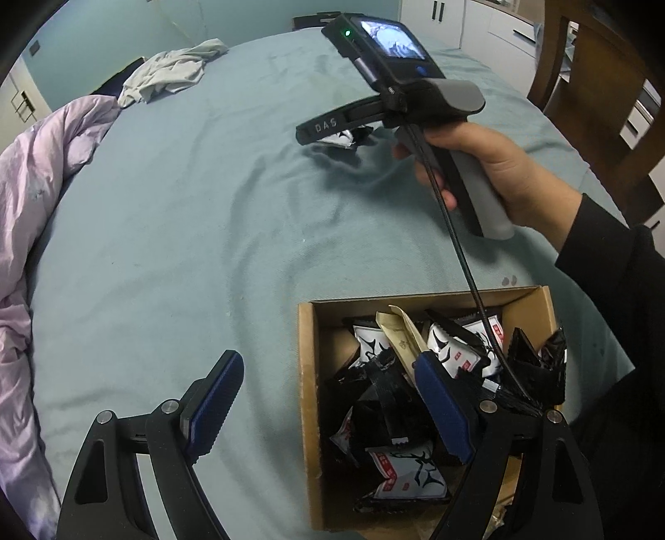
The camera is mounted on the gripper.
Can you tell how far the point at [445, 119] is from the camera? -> about 126 millimetres
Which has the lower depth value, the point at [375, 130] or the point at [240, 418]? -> the point at [240, 418]
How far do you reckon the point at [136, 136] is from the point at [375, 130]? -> about 441 millimetres
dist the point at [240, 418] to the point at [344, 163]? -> about 267 millimetres
